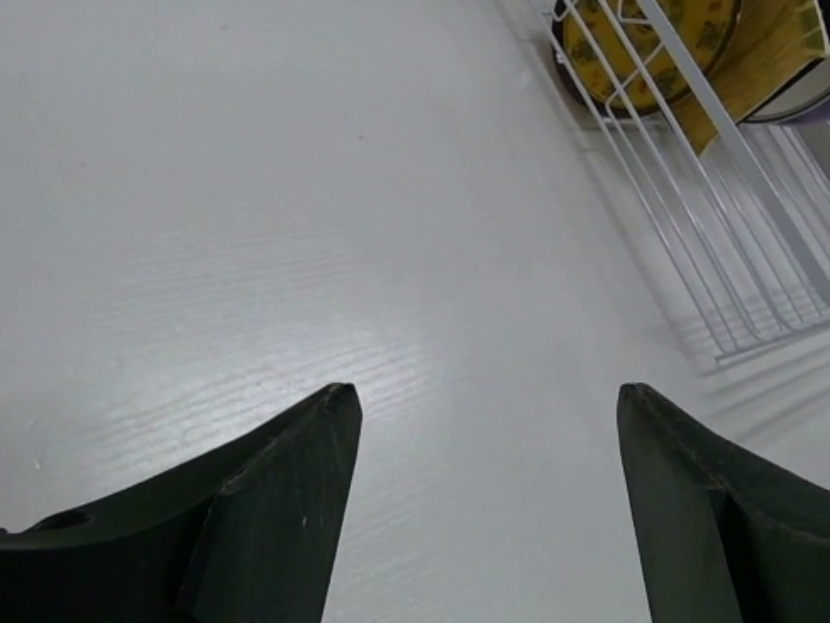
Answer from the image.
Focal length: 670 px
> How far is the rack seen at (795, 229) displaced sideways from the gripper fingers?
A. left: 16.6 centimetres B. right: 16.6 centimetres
B. right: 16.6 centimetres
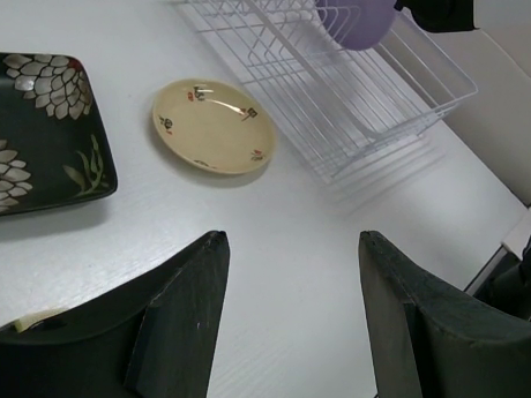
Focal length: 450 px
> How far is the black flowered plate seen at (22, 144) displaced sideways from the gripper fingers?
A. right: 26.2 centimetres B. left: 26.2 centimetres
B. left: 26.2 centimetres
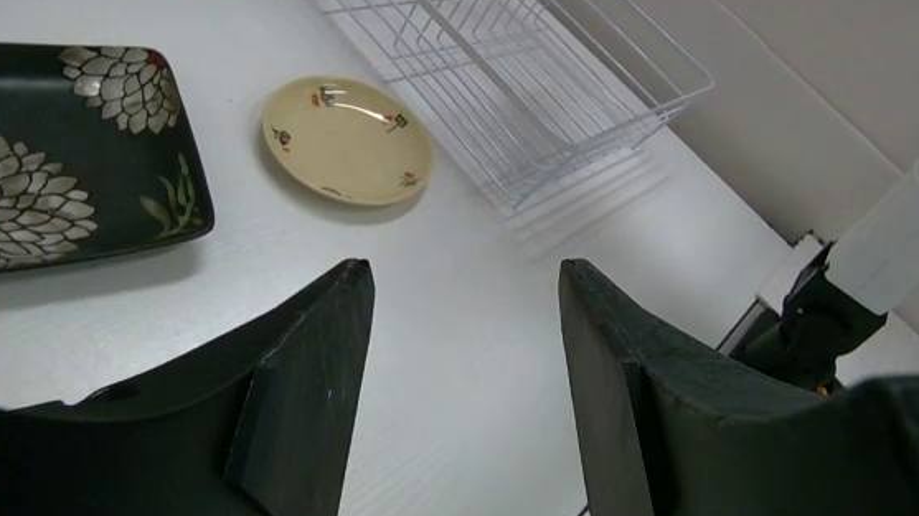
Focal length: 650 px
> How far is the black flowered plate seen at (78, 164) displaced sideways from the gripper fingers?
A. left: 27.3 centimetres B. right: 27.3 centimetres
A. left: 27.3 centimetres
